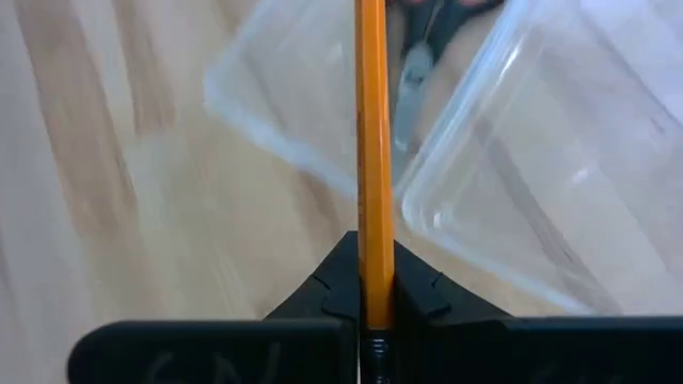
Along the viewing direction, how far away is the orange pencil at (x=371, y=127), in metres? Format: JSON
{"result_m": 0.079}
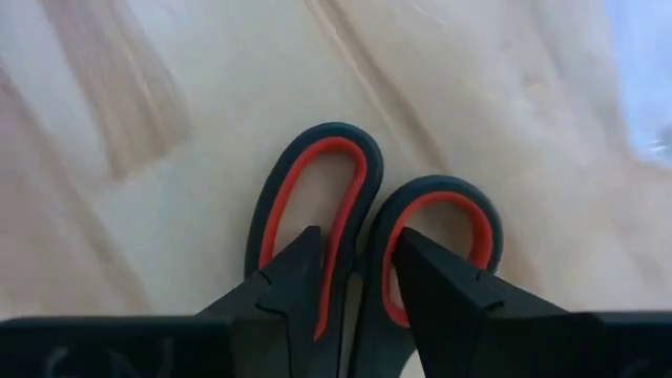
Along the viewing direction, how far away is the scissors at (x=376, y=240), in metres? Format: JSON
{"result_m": 0.095}
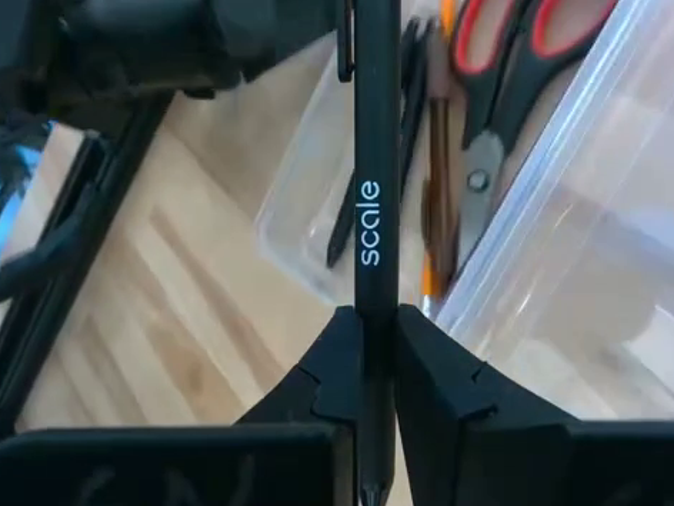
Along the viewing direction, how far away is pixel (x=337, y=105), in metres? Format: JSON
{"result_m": 0.292}
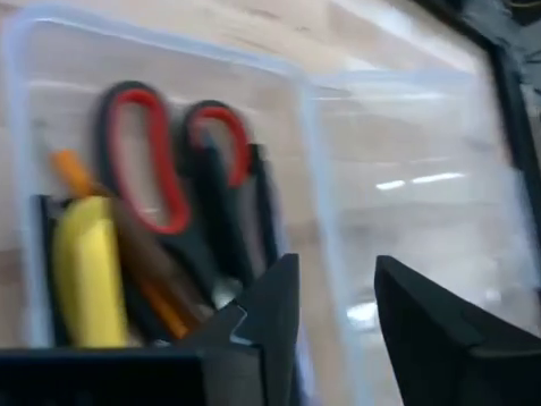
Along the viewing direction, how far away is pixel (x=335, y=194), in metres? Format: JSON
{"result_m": 0.242}
